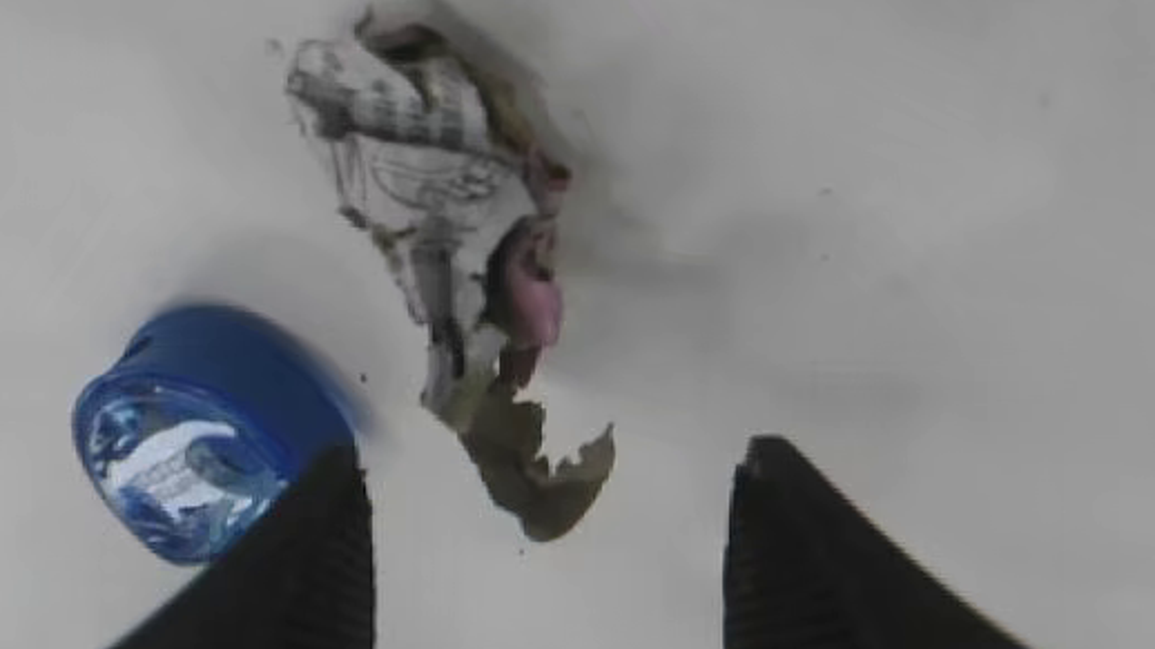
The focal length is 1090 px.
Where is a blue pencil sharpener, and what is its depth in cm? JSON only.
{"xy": [215, 413], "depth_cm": 16.9}
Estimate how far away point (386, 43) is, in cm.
14.9
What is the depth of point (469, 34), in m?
0.152
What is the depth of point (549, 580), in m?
0.197
